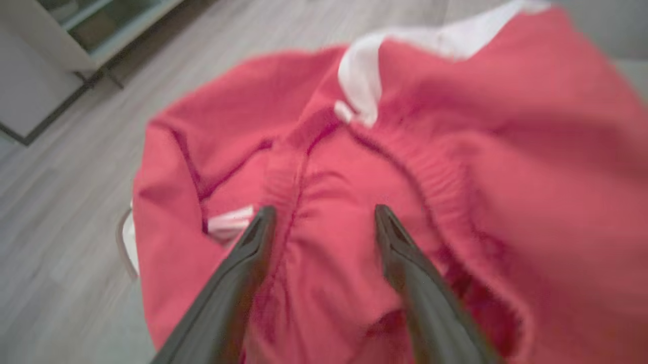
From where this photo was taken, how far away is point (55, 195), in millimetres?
Close to 1029 mm.
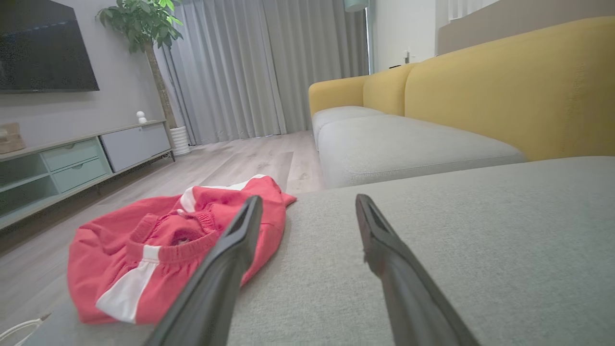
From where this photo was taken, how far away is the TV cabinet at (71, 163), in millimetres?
Close to 1574 mm.
